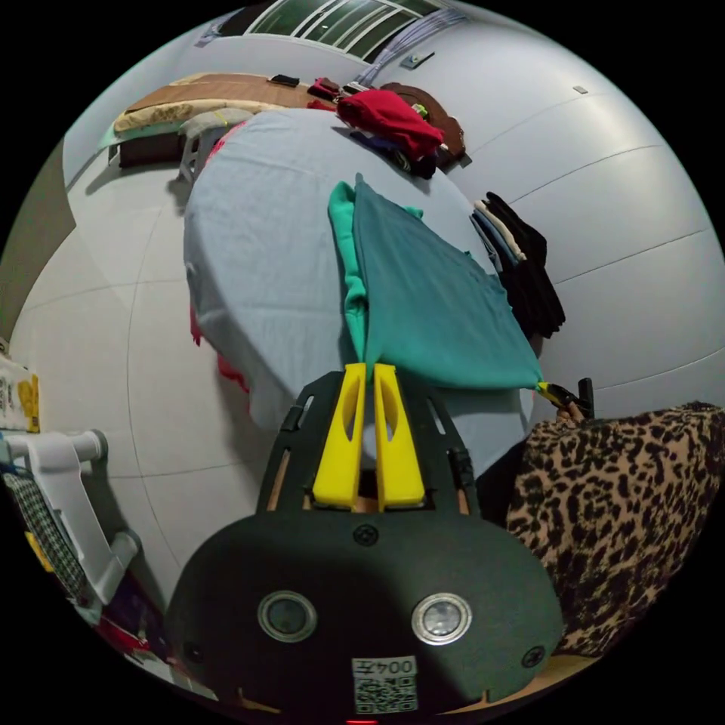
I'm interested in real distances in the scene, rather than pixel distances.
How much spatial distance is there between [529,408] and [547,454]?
500 millimetres

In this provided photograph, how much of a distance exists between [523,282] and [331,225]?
2.284 ft

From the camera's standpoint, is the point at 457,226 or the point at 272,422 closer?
the point at 272,422

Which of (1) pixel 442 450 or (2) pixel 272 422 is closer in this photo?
(1) pixel 442 450

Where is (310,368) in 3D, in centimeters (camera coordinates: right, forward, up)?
(-5.3, 19.5, 0.3)

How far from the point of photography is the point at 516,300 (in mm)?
626

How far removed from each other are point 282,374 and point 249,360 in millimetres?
49

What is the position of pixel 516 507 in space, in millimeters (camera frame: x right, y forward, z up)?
(152, 157, -138)

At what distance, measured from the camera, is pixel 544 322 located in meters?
0.565

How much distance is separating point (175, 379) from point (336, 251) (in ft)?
2.586

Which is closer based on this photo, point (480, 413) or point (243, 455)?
point (480, 413)

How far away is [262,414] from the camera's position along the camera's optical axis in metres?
0.259

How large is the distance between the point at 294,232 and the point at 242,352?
0.151 metres

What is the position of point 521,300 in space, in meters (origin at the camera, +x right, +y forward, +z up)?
(0.548, 0.610, 0.250)

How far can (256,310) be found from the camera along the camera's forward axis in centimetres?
17.5

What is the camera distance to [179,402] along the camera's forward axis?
0.600 m

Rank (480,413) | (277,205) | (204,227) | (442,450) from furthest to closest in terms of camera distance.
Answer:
(480,413)
(277,205)
(204,227)
(442,450)

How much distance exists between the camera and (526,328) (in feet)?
2.068

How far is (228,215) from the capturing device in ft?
0.550

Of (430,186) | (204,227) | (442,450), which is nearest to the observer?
(442,450)

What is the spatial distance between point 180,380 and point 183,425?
16.9 centimetres

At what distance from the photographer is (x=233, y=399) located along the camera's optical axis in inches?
28.64

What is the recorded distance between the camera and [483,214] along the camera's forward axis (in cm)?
61.9
